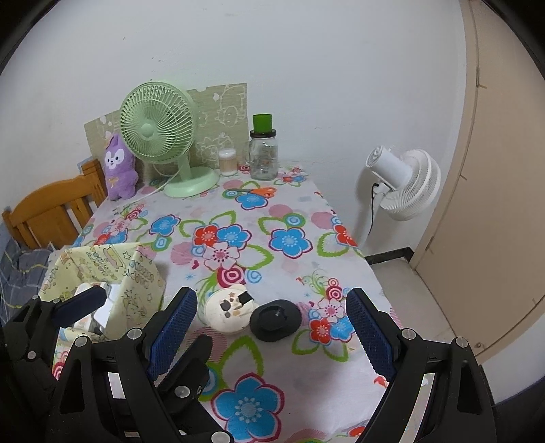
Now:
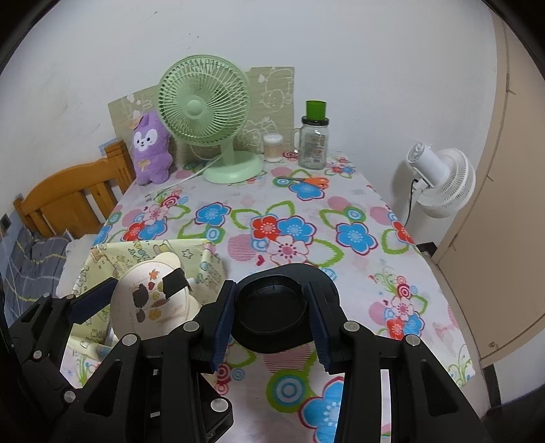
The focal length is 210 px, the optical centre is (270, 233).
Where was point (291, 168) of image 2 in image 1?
[243, 180]
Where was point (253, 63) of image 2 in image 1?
[208, 83]
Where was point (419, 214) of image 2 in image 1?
[386, 219]
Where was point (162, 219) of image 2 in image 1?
[124, 230]
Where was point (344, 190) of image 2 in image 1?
[289, 198]
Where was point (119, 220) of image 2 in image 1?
[91, 231]
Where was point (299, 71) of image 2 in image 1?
[251, 86]
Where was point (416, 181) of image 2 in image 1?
[376, 185]
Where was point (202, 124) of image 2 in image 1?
[155, 145]
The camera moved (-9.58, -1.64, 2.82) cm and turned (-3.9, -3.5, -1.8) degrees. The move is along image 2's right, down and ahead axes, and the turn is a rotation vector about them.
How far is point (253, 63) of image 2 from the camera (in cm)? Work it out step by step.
In image 1: (208, 83)
Lens distortion: too large to triangulate
Depth by eye ≈ 44.5 cm
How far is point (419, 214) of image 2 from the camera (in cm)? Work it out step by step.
In image 1: (386, 219)
Lens distortion: too large to triangulate
Depth by eye ≈ 92.9 cm
